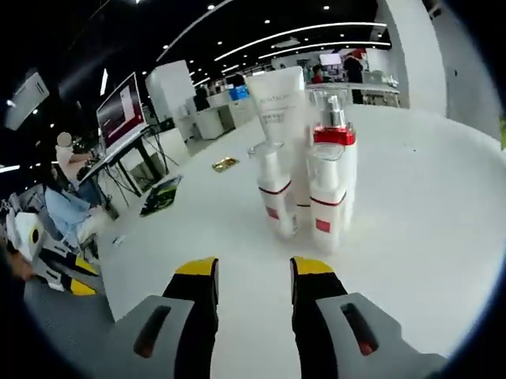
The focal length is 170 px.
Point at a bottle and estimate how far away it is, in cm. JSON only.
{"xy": [269, 154], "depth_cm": 14.8}
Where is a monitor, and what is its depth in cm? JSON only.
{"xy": [120, 116], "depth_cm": 49.3}
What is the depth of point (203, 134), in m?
3.772
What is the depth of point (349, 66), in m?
2.591
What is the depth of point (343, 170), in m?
0.125
